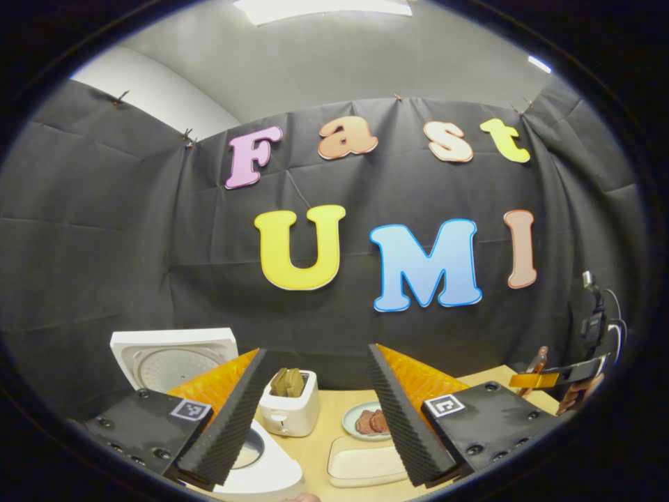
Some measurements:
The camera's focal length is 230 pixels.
Pixel [214, 126] is at a depth of 68.6 inches.
In terms of distance to the camera, between pixel [274, 146] and pixel [419, 133] the larger belongs to pixel [274, 146].
Pixel [162, 202] and pixel [274, 146] sit about 25.0 inches from each other.
Comparing how far pixel [302, 377] and pixel [253, 288] are from the camera, the nearer is pixel [302, 377].
Between pixel [302, 377] and pixel [419, 133], the distance is 43.4 inches.
